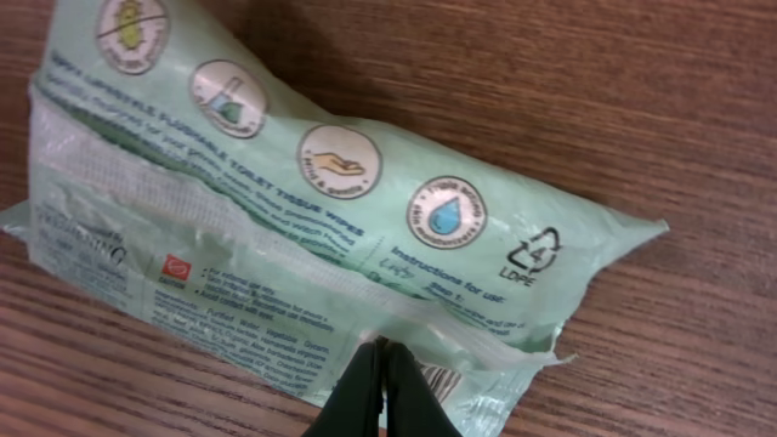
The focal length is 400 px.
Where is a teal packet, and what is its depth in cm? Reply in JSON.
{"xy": [271, 223], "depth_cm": 9.2}
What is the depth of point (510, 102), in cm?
9.0
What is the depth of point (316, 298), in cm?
9.8
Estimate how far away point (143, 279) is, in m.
0.10
